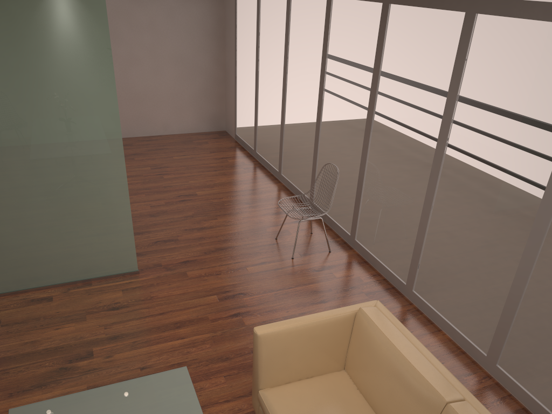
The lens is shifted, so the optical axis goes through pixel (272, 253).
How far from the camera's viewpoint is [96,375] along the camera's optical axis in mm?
3452

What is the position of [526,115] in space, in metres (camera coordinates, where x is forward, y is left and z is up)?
(2.98, -1.59, 0.86)

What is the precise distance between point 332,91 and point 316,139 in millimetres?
638

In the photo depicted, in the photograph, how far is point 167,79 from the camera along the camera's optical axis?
8.14 metres

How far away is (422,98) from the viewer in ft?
12.5

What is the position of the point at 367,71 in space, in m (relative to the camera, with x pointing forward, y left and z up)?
(4.46, -0.90, 1.70)

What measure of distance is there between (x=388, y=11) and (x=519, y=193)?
201 centimetres

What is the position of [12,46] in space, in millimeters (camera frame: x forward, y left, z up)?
(3379, 1844, 1471)

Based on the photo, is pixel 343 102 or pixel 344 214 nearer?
pixel 343 102

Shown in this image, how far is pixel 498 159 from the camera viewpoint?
3227mm

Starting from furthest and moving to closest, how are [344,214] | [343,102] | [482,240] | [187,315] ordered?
1. [344,214]
2. [343,102]
3. [187,315]
4. [482,240]

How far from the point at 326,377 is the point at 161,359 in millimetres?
1349

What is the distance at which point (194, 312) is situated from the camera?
13.6ft

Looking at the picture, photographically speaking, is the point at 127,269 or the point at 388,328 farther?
the point at 127,269

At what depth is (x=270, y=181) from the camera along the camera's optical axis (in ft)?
22.5

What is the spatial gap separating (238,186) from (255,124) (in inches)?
52.7

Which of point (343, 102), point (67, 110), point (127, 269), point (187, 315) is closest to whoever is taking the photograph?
point (67, 110)

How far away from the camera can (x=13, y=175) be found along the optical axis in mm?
3789

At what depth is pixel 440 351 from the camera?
3.83 metres

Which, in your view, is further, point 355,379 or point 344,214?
point 344,214

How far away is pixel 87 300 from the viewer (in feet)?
13.9

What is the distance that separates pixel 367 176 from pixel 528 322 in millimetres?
2109

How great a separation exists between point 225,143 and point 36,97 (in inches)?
191
